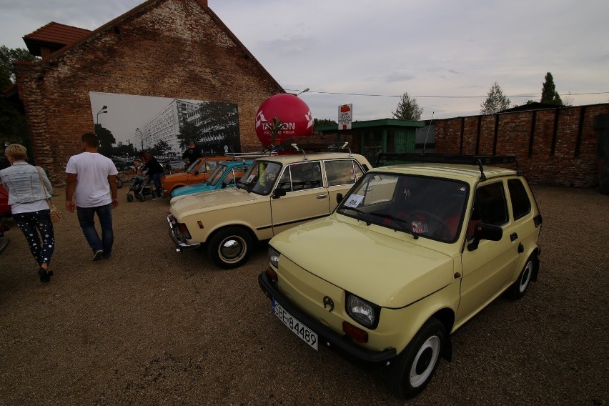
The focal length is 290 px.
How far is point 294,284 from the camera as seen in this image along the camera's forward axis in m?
2.49

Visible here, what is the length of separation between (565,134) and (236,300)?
13.5 m

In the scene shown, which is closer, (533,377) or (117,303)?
(533,377)

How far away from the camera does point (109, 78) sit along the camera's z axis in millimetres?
13328

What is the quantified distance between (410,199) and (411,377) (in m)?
1.53

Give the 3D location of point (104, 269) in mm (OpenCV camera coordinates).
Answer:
(-3366, 1110, 4793)

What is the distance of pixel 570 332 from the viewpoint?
116 inches

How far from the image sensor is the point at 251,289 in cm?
393

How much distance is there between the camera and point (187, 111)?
15453mm

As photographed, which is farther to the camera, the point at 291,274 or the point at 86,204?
the point at 86,204

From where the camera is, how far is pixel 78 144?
42.3 feet

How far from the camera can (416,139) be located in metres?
15.9

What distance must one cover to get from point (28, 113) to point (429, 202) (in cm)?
1610

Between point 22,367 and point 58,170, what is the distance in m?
13.6

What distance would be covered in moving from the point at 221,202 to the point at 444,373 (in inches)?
141

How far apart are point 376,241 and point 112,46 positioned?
53.2 ft

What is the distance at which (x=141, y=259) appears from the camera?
5.14 meters

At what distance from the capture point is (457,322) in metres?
2.45

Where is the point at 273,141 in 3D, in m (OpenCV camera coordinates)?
(-0.95, -1.89, 8.72)

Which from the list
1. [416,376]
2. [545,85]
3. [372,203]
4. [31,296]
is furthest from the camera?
[545,85]

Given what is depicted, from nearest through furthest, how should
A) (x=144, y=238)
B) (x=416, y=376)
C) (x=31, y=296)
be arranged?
(x=416, y=376) < (x=31, y=296) < (x=144, y=238)

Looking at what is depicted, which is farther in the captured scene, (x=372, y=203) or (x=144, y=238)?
(x=144, y=238)

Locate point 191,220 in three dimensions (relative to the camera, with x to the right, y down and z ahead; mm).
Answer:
(-1651, 257, 4188)
